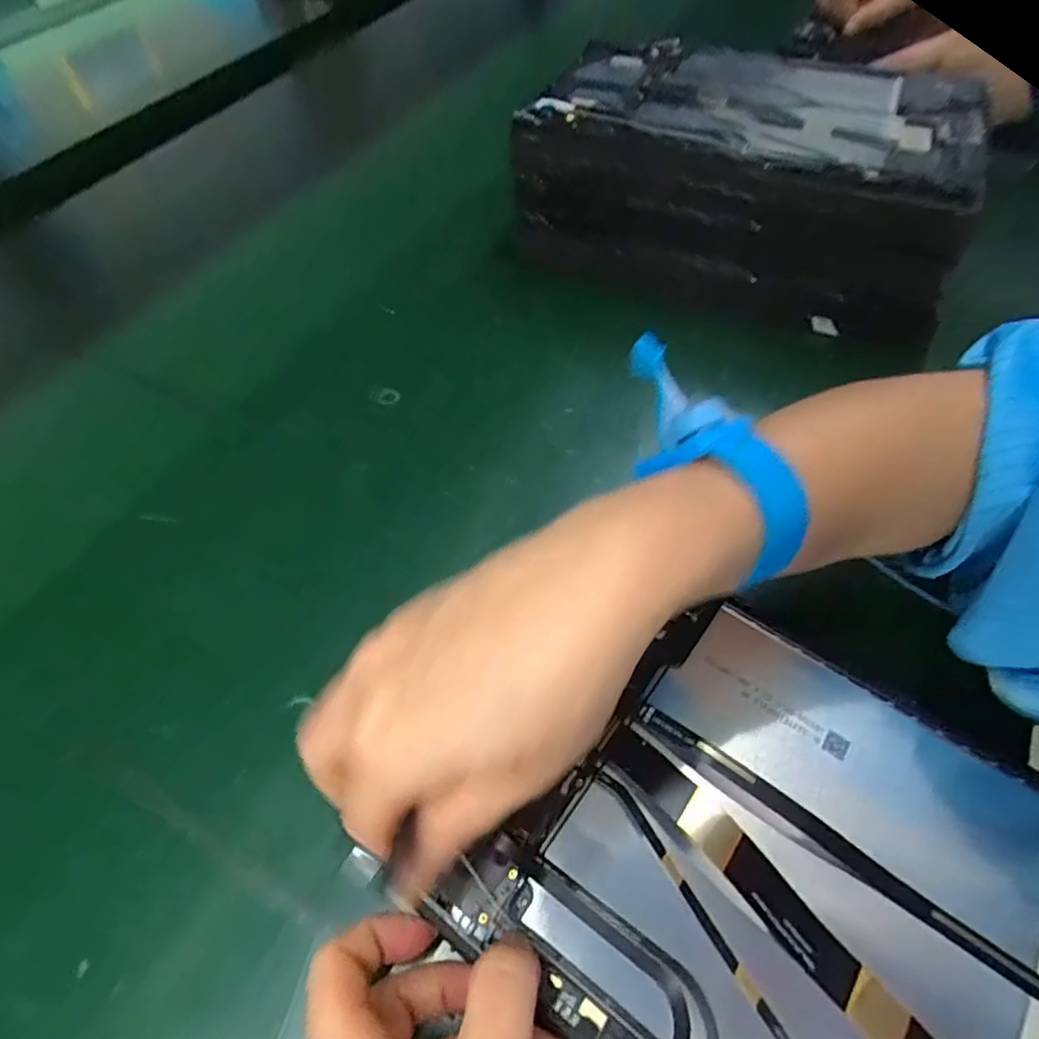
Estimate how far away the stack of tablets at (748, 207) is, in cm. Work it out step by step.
Edges: (514, 114), (961, 255)
True span ≈ 28.6 cm
Span in the image = √((961 − 514)² + (255 − 114)²) = 469 px
Focal length ≈ 640 px
Depth = focal length × true span / span in the image = 640 × 28.6 / 469 = 39.0 cm
